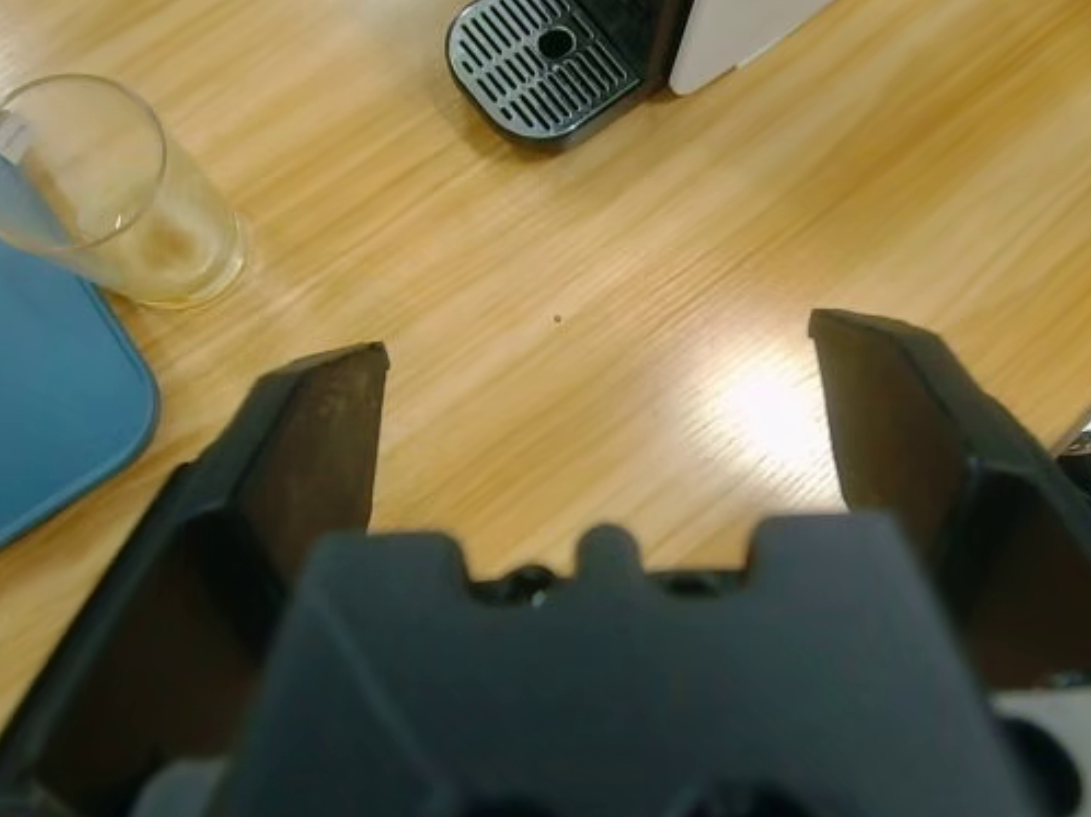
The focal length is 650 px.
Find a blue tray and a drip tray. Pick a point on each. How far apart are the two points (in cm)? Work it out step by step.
Blue tray: pixel (16, 397), depth ≈ 29.9 cm
Drip tray: pixel (526, 55), depth ≈ 32.7 cm
Difference in the image plane ≈ 29.1 cm
Depth difference = 32.7 - 29.9 = 2.8 cm
Straight-line distance = √(difference in the image plane² + depth difference²) = √(29.1² + 2.8²) = 29.2 cm
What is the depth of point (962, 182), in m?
0.364
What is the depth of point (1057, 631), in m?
0.069
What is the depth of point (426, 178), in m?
0.336
